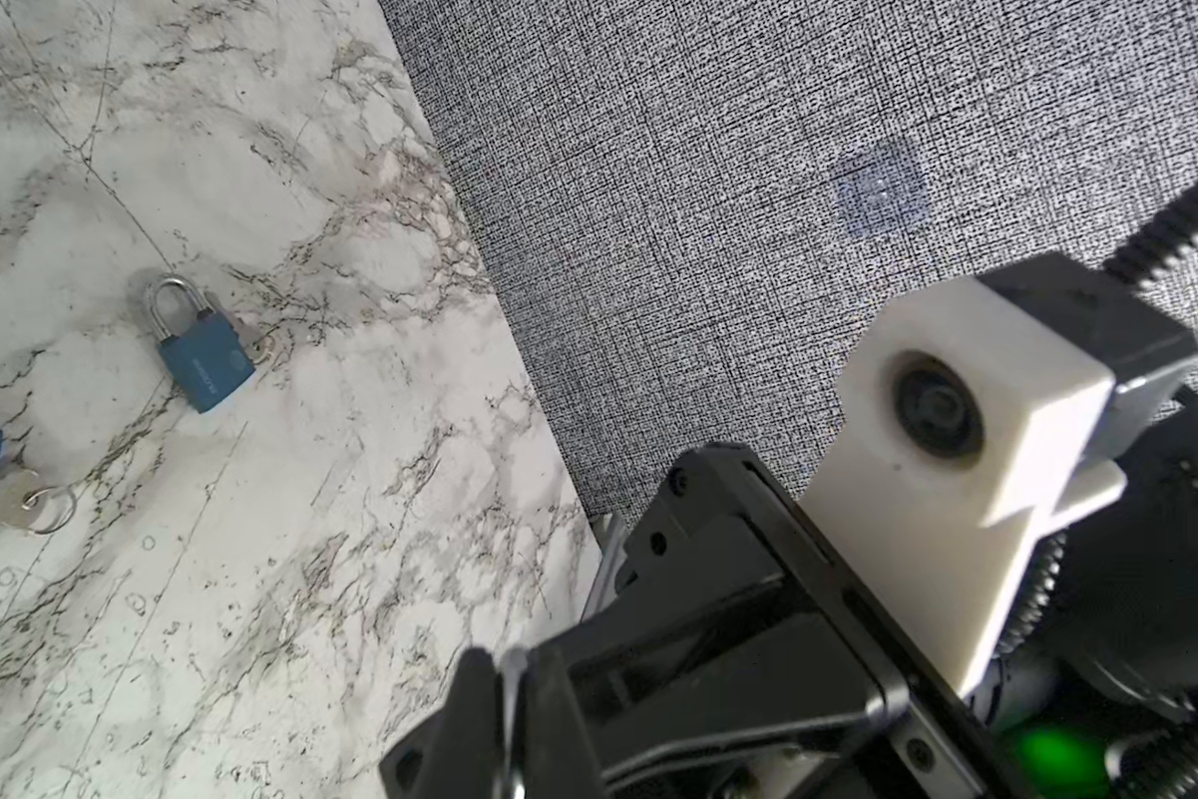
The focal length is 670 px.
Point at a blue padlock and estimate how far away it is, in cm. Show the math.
Pixel: (205, 358)
Opposite edges: (163, 358), (226, 318)
Span in the image = sqrt((226 - 163)^2 + (358 - 318)^2) = 75 px
Real span ≈ 3.4 cm
Depth = focal length * real span / span in the image = 670 * 3.4 / 75 = 30.4 cm
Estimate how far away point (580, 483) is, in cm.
74.7
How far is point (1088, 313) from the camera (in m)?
0.12
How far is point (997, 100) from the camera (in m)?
0.53
